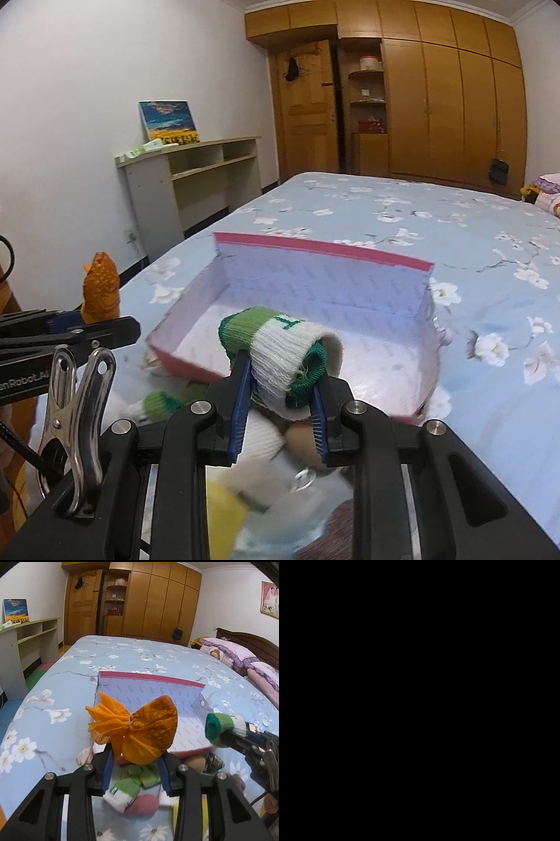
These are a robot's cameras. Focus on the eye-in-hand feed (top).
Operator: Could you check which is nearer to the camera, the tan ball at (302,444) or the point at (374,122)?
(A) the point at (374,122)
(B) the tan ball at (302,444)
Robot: B
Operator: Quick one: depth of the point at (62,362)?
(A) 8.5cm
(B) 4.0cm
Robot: A
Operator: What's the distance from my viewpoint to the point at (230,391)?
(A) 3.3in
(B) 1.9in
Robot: A
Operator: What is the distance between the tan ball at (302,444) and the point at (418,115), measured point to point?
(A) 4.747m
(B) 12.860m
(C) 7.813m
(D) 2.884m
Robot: D
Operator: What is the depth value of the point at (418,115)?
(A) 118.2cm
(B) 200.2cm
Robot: B
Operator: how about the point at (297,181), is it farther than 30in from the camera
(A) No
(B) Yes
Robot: B
